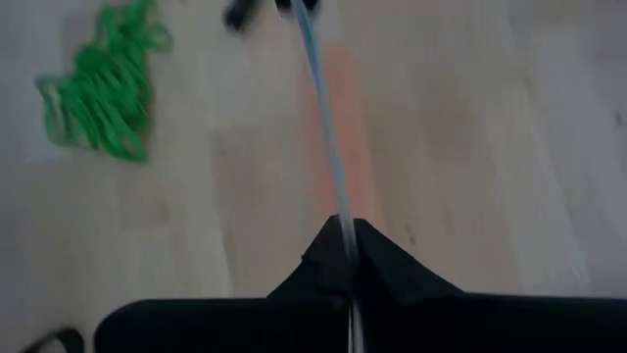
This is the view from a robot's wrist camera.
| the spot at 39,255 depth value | 0.27 metres |
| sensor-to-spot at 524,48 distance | 0.25 metres |
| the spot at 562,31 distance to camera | 0.24 metres |
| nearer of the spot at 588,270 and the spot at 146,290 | the spot at 588,270 |
